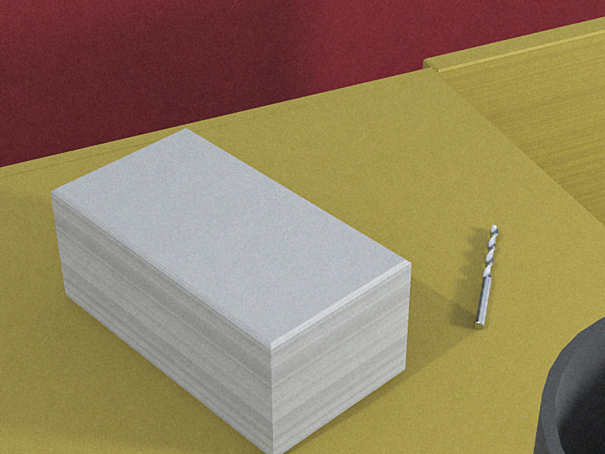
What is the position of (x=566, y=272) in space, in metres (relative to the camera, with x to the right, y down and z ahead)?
(0.099, 0.017, 0.474)

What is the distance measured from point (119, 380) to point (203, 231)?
0.196 feet

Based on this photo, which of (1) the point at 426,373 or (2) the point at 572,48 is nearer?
(1) the point at 426,373

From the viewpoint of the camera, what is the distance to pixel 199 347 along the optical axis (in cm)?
40.2

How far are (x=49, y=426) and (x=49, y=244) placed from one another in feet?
0.327

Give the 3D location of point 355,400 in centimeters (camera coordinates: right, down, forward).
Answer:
(1.7, 5.7, 41.5)

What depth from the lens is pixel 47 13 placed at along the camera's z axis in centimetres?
100.8

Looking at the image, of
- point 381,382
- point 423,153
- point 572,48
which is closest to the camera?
point 381,382

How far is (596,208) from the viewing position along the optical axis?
0.703 metres

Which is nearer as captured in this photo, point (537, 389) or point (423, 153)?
point (537, 389)

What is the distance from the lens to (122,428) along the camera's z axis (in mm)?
409

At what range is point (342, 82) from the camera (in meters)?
1.190

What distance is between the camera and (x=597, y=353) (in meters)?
0.301

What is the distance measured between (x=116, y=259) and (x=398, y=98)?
204 millimetres

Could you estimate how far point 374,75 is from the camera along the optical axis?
120.3cm

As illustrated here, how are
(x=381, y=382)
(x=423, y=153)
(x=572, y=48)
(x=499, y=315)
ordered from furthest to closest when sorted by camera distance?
(x=572, y=48) → (x=423, y=153) → (x=499, y=315) → (x=381, y=382)

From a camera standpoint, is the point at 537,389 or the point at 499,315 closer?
the point at 537,389

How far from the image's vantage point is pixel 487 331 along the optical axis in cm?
44.8

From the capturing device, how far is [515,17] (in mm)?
1249

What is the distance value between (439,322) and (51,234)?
157 mm

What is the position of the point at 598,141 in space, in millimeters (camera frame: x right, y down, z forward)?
(158, -46, 675)

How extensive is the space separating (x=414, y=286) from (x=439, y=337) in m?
0.030

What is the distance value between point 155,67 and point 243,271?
0.710 meters
